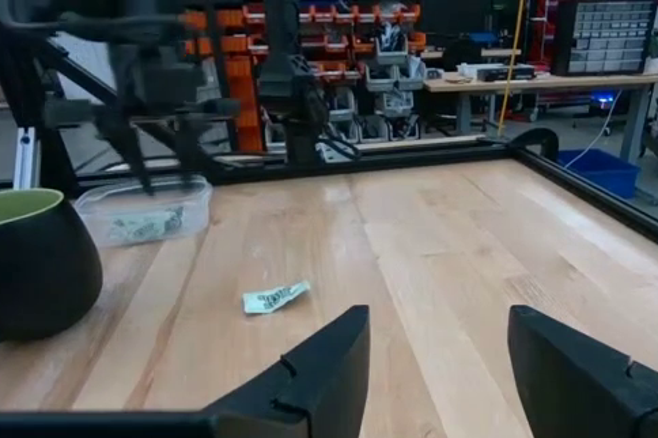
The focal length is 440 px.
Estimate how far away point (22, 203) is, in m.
0.36
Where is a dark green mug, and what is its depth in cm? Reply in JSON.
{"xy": [29, 257], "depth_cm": 32.0}
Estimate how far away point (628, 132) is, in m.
2.93
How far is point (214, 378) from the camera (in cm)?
31.3
